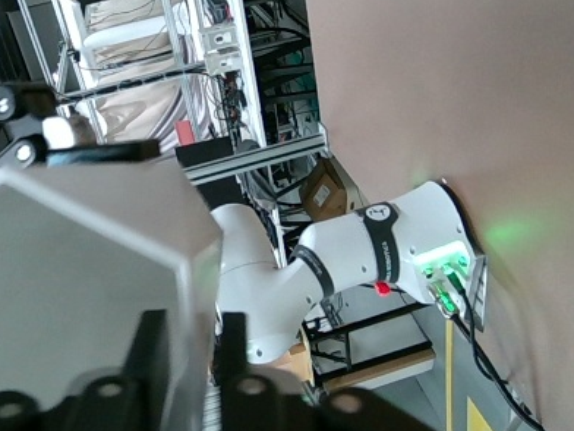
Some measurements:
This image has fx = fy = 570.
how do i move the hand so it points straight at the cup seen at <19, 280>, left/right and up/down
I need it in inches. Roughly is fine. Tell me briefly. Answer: 2 inches left and 1 inch up, roughly.
